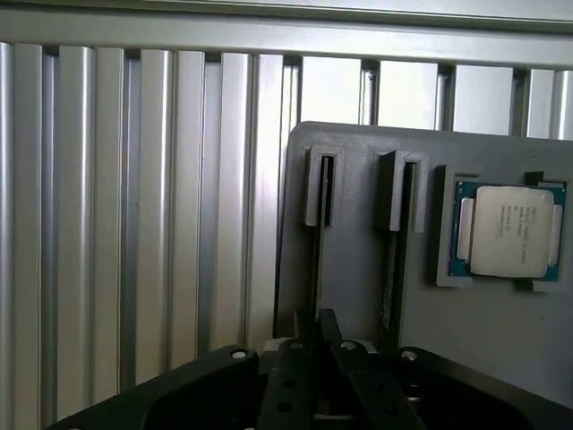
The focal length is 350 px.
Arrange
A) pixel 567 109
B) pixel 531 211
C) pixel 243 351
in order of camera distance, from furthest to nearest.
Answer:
pixel 567 109 → pixel 531 211 → pixel 243 351

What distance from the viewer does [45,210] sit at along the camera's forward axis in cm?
17.8

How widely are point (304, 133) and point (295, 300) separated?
8.4 centimetres

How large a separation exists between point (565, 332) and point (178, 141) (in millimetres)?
221

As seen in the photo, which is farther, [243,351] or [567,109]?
[567,109]

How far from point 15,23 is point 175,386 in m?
0.194

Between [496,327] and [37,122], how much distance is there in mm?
255

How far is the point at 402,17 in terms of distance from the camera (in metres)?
0.179

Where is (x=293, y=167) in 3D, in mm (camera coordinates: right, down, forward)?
(4, -25, 175)

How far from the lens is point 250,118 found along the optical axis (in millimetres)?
180

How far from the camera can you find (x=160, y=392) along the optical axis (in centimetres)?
8.3

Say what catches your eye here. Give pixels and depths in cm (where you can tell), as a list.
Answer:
- processor chip (510,231): 16.3 cm
- ram (317,243)
- grey holder (355,269): 17.6 cm

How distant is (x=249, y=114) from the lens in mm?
179

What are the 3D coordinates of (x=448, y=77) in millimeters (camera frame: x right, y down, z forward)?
(85, -74, 183)

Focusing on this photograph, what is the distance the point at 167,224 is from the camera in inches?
7.13

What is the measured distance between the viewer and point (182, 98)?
6.99 inches

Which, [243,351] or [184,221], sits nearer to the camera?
[243,351]

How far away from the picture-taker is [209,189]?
0.594 feet
